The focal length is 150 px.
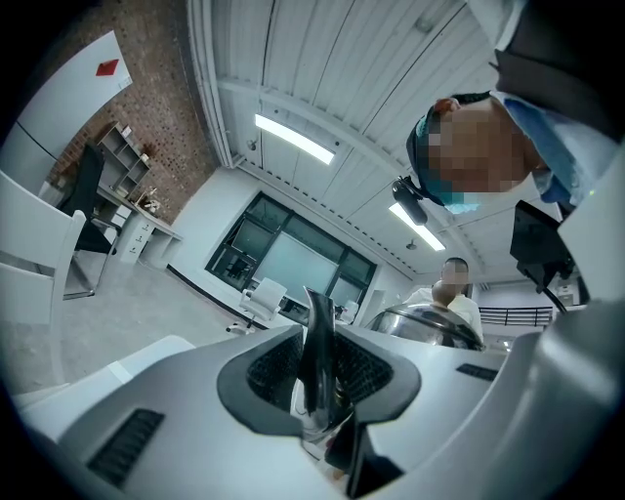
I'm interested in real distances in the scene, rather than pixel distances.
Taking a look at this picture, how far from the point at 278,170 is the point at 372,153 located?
6.871ft

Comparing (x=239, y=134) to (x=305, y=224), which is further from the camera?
(x=305, y=224)

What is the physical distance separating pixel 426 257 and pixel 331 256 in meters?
2.255

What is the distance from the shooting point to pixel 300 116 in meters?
1.592

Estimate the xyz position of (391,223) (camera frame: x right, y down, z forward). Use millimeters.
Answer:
(1465, -558, 2682)

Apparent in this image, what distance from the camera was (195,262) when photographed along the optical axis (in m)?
2.469

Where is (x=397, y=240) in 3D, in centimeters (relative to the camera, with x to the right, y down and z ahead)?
(181.7, -24.2, 303.5)

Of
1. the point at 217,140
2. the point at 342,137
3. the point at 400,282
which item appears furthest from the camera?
the point at 400,282

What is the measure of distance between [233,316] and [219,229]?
5.827ft

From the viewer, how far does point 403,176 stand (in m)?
1.546

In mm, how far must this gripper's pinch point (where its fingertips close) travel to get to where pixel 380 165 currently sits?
1974

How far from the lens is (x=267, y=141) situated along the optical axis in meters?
2.237

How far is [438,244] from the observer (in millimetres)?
1905

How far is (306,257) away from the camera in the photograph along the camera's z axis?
3.427 meters

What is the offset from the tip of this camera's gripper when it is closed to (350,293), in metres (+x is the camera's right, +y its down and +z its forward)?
(0.842, 0.998, 3.462)

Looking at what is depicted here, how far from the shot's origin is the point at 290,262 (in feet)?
10.780

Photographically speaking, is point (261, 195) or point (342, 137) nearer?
point (342, 137)

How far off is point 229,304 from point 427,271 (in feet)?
15.726

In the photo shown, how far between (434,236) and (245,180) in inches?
152.24

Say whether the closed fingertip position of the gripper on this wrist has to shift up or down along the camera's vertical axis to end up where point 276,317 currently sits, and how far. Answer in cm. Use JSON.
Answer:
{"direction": "down", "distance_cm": 131.7}

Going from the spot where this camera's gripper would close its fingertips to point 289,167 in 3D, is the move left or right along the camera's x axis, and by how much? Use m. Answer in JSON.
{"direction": "left", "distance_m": 0.532}

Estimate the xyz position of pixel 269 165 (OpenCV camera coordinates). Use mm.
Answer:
(-1019, -1868, 2855)

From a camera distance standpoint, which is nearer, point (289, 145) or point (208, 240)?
point (289, 145)

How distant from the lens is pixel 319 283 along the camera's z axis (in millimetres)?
3393

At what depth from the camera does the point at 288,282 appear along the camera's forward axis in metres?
3.190

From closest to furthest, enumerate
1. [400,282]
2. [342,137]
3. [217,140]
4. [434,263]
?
1. [342,137]
2. [217,140]
3. [434,263]
4. [400,282]

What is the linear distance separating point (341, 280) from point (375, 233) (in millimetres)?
1390
